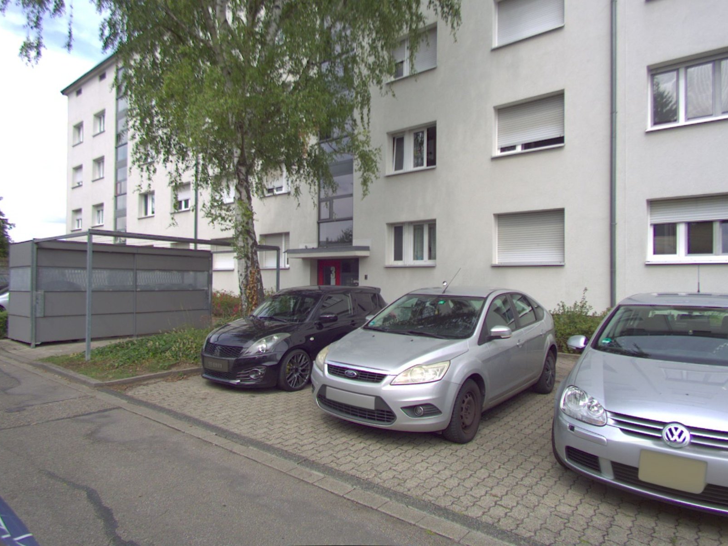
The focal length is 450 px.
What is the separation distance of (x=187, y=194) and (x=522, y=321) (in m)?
19.2

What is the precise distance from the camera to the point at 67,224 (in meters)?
30.1

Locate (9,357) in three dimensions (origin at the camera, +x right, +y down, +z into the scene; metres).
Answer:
(-7.10, 1.64, 8.80)

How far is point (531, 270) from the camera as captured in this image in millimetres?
11291

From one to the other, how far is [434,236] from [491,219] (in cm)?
203

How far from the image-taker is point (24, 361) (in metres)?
8.25

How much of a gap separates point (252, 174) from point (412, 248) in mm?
6135

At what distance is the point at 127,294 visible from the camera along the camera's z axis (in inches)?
440

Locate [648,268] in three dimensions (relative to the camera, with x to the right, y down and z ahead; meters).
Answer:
(5.99, -0.10, 9.82)

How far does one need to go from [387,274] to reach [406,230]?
4.63 ft

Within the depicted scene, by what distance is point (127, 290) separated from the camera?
1120 centimetres

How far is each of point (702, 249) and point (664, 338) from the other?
6.00m

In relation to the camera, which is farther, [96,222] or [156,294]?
[96,222]

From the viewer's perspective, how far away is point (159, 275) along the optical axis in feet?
38.9

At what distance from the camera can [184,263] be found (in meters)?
12.4

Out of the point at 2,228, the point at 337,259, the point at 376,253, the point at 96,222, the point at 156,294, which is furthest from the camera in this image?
the point at 96,222

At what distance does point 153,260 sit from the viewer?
1170 centimetres

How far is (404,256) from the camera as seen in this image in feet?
45.4

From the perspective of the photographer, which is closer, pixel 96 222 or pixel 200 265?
pixel 200 265

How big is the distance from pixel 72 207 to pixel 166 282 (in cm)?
2301

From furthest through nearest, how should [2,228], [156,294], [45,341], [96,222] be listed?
[96,222] → [2,228] → [156,294] → [45,341]

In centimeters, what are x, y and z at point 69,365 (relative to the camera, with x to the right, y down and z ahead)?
(-512, 156, 768)

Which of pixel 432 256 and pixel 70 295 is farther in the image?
pixel 432 256
